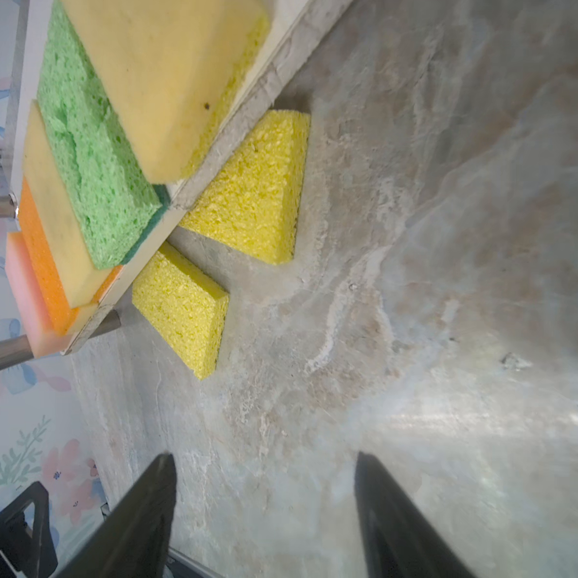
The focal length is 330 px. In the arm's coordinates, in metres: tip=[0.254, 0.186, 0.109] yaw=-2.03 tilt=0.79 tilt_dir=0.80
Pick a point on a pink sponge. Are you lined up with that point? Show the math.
Pink sponge: pixel (47, 343)
Where the gripper would land if lowered straight down: (407, 358)
Error right in the picture ≈ -0.307 m
Error up in the picture ≈ -0.058 m, after correcting for the viewing angle (in raw pixels, the point is above the landing spot)
Picture right, in the arm's axes = (cos(yaw), sin(yaw)) = (cos(-2.03), sin(-2.03)) = (-0.443, -0.896)
Picture up, in the arm's axes = (-sin(yaw), cos(yaw)) = (0.896, -0.443)
Move = error right × picture right + error up × picture up = -0.307 × (-0.443, -0.896) + (-0.058) × (0.896, -0.443) = (0.084, 0.301) m
Goal = tip + move = (0.254, 0.186) + (0.084, 0.301) = (0.338, 0.487) m
Distance to move = √(0.084² + 0.301²) = 0.313 m
Lined up (within 0.02 m)? 0.313 ≥ 0.02, so no
